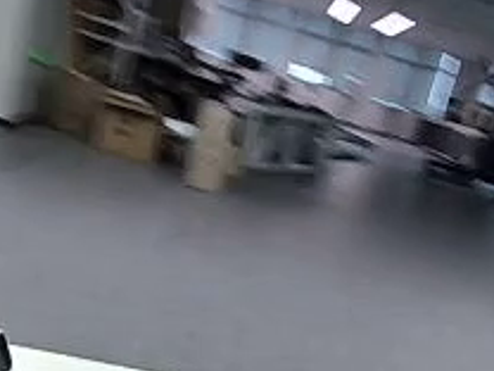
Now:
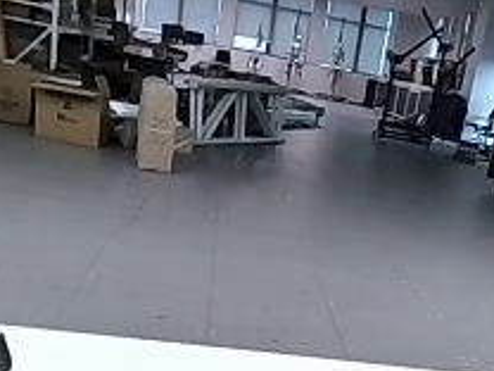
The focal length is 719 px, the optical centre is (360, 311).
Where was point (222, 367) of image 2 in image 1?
out of view
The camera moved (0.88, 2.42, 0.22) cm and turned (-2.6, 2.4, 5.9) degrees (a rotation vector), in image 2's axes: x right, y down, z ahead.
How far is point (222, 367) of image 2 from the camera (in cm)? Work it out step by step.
In image 1: out of view, so can't triangulate
Depth by eye ≈ 49.0 cm
